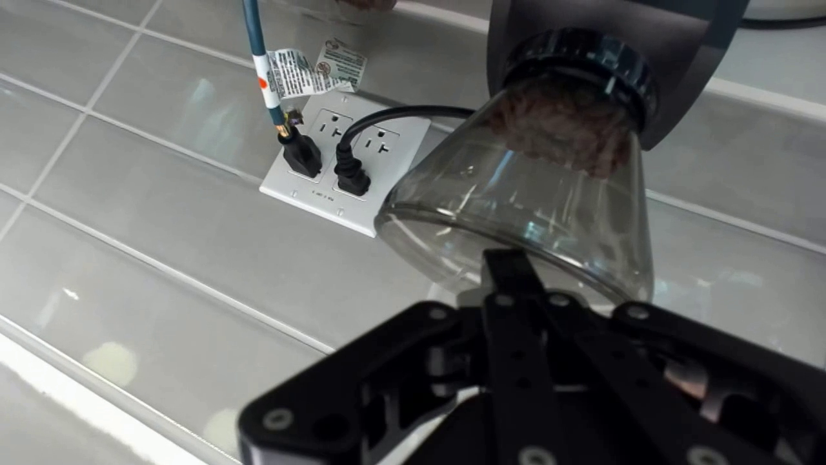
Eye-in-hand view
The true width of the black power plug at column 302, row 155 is 27 millimetres.
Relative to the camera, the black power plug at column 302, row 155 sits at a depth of 381 millimetres.
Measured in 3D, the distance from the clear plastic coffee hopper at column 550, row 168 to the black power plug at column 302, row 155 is 240 millimetres.
